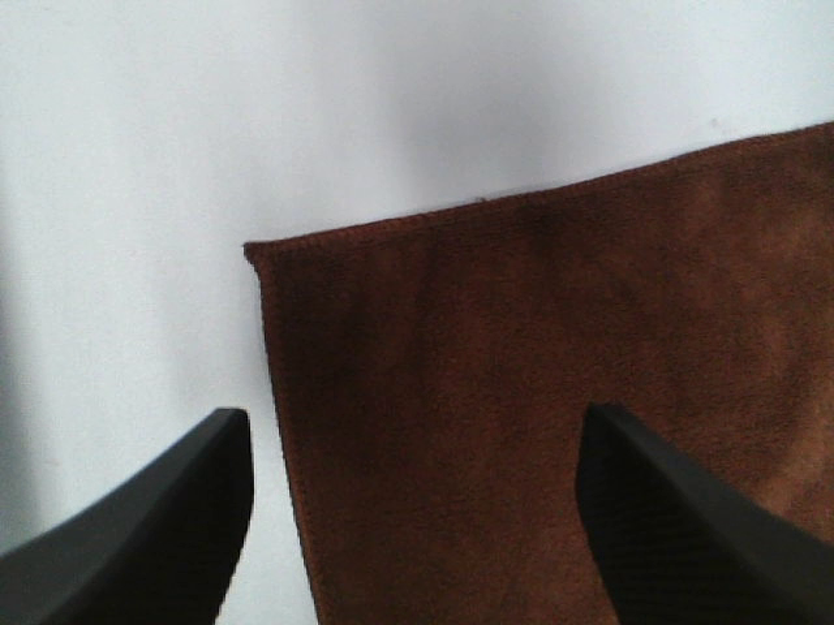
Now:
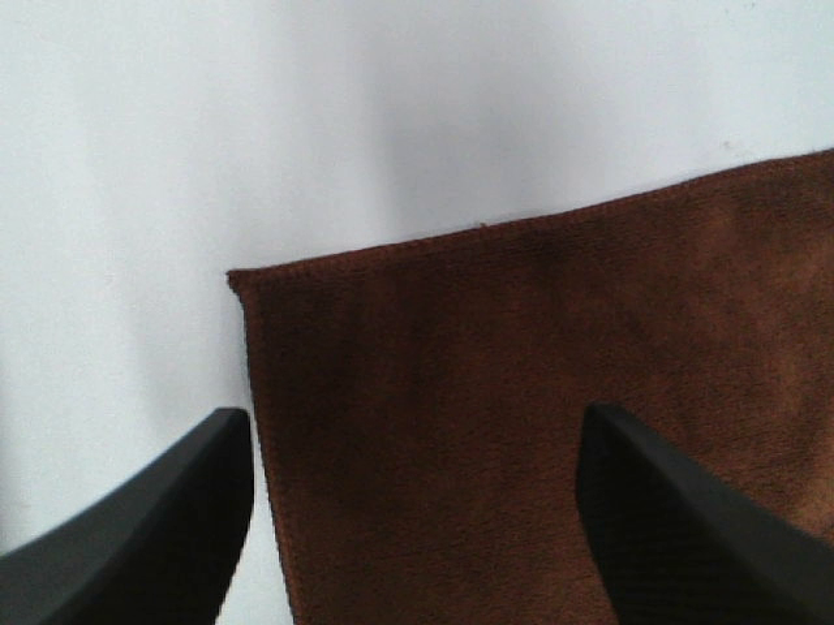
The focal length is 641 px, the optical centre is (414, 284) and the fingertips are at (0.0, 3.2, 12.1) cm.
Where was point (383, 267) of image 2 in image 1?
[389, 239]
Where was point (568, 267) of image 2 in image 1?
[564, 239]
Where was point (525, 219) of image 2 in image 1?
[523, 193]
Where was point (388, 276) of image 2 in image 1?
[394, 248]
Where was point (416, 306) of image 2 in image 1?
[420, 276]
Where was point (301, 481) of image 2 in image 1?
[313, 440]
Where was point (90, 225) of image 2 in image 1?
[117, 202]
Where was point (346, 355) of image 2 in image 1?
[355, 322]
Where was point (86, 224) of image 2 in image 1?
[113, 201]
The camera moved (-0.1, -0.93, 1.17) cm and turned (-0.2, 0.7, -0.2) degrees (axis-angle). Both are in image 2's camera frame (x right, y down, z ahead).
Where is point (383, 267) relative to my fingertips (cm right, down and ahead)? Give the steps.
In image 1: (389, 239)
Lens distortion: small
Without the rotation = (389, 239) rotated by (0.2, -0.7, 0.2) degrees = (381, 237)
Shift in y = 237 - 267 = -30 px
Pixels from centre = 237 - 284 = -47 px
Depth = (focal length · move down - pixels from centre · move ahead) / shift = (641 · (-0.93) - (-47) · 1.17) / (-30) = (-596.13 - (-54.99)) / (-30) = -541.14 / (-30) = 18.0 cm
Right of the camera = (x - centre x) · depth / focal length = (383 - 414) · 18.0 / 641 = -0.9 cm
Down from the camera = (y - centre y) · depth / focal length = (267 - 284) · 18.0 / 641 = -0.5 cm
Offset = (right, down, depth) - fingertips = (-0.9, -0.5, 18.0) - (0.0, 3.2, 12.1) = (-0.9, -3.7, 5.9) cm
Would closing now pinch that exact spot? no
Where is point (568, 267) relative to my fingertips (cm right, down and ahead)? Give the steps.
In image 1: (564, 239)
Lens distortion: small
Without the rotation = (564, 239) rotated by (0.2, -0.7, 0.2) degrees = (556, 237)
Shift in y = 237 - 267 = -30 px
Pixels from centre = 237 - 284 = -47 px
Depth = (focal length · move down - pixels from centre · move ahead) / shift = (641 · (-0.93) - (-47) · 1.17) / (-30) = (-596.13 - (-54.99)) / (-30) = -541.14 / (-30) = 18.0 cm
Right of the camera = (x - centre x) · depth / focal length = (568 - 414) · 18.0 / 641 = 4.3 cm
Down from the camera = (y - centre y) · depth / focal length = (267 - 284) · 18.0 / 641 = -0.5 cm
Offset = (right, down, depth) - fingertips = (4.3, -0.5, 18.0) - (0.0, 3.2, 12.1) = (4.3, -3.7, 5.9) cm
Would closing now pinch that exact spot? no
